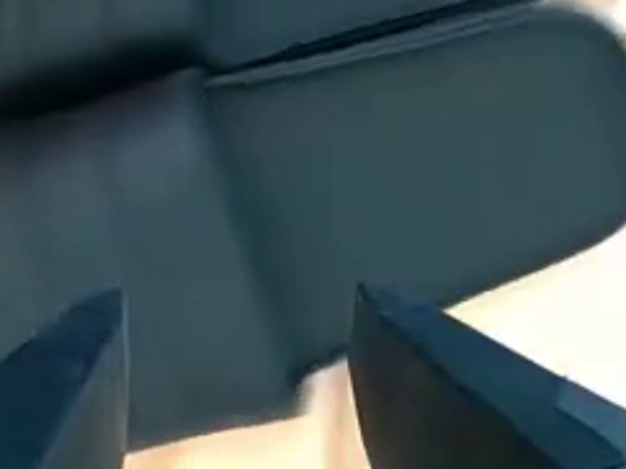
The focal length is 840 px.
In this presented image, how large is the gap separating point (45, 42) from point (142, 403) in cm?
10.1

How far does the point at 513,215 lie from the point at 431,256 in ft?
0.089

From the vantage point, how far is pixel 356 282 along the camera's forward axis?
9.97 inches

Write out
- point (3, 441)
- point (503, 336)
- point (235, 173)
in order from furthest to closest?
1. point (503, 336)
2. point (235, 173)
3. point (3, 441)

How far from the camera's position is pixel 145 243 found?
0.200 meters

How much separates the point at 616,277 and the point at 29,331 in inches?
7.49

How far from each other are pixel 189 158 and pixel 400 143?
7.6 centimetres

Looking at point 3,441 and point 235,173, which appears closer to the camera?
point 3,441

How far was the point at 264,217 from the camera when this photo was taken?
9.56 inches

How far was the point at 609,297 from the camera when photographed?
29.2 cm

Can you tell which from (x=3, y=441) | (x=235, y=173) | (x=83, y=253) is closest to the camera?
(x=3, y=441)

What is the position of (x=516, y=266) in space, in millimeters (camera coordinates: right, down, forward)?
(59, 9, 263)

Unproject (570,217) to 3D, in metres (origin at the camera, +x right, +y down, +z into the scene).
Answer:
(0.074, -0.006, 0.262)

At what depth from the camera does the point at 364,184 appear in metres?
0.249

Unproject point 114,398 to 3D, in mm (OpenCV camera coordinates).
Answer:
(-22, 18, 90)

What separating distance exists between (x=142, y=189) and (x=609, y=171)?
141 millimetres

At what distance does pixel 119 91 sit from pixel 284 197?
5.6cm

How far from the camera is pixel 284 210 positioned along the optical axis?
0.244m

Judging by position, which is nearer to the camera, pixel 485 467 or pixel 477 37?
pixel 485 467

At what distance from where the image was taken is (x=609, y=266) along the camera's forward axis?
29.3cm

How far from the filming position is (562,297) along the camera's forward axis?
0.290 metres

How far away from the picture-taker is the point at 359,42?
0.866 ft

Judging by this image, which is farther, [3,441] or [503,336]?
[503,336]
